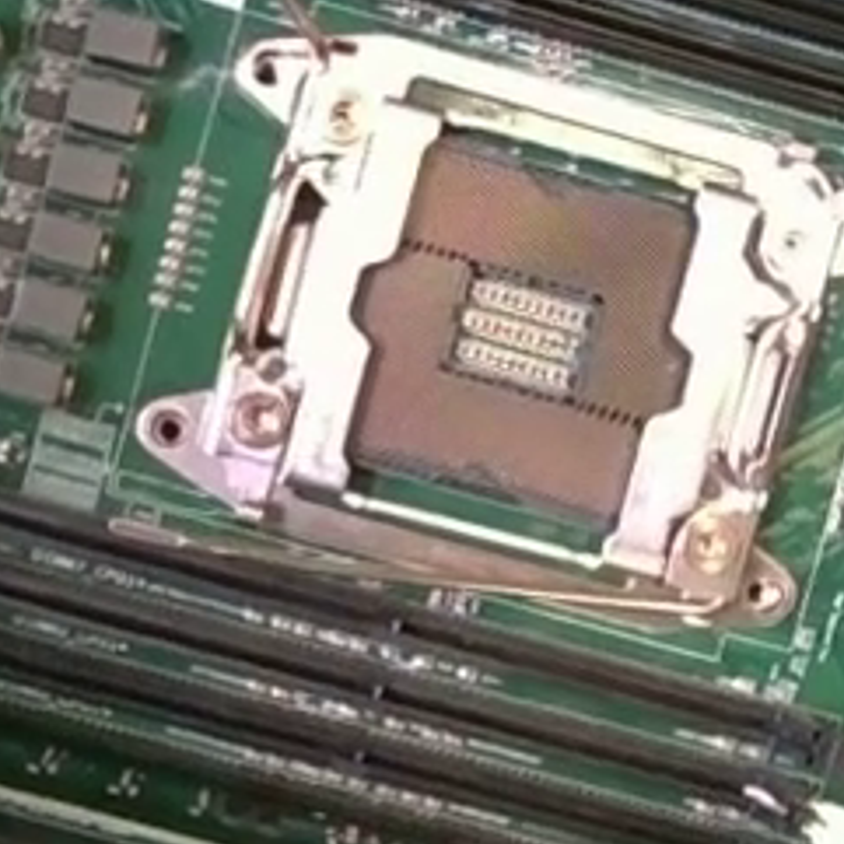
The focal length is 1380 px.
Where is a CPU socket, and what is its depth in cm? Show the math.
Pixel: (530, 306)
Endpoints: (252, 264), (787, 416)
Apparent size = √((787 − 252)² + (416 − 264)²) = 556 px
Real size ≈ 8.3 cm
Depth = focal length × real size ÷ apparent size = 1380 × 8.3 ÷ 556 = 20.6 cm
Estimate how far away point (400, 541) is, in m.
0.209
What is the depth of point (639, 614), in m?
0.208
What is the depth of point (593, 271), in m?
0.207
